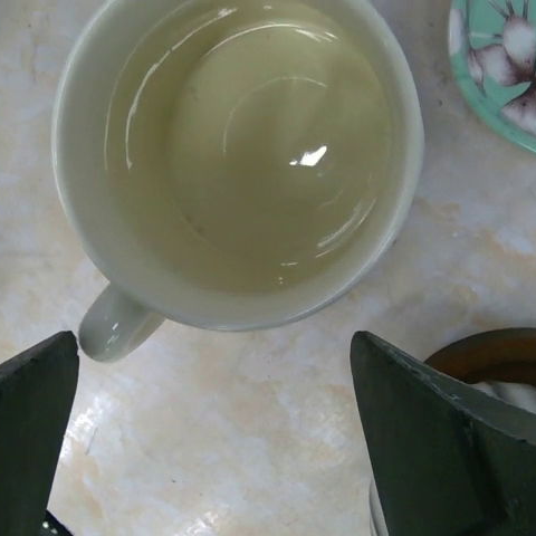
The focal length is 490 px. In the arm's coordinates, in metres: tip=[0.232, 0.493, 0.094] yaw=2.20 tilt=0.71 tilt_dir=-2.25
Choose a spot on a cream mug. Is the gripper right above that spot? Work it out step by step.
Cream mug: at (155, 290)
Where the gripper would land: (253, 286)
Offset right in the picture: about -0.011 m
Offset up in the picture: about 0.018 m
Picture right, in the arm's axes = (cos(yaw), sin(yaw)) = (cos(2.20), sin(2.20)) = (-0.589, 0.808)
Picture up, in the arm's axes = (-sin(yaw), cos(yaw)) = (-0.808, -0.589)
Move = offset right * picture right + offset up * picture up = -0.011 * (-0.589, 0.808) + 0.018 * (-0.808, -0.589) = (-0.008, -0.019) m
Goal = tip + move = (0.232, 0.493) + (-0.008, -0.019) = (0.224, 0.474) m
Distance to move = sqrt((-0.008)^2 + (-0.019)^2) = 0.021 m
Lined up (within 0.02 m)? 0.021 >= 0.02, so no
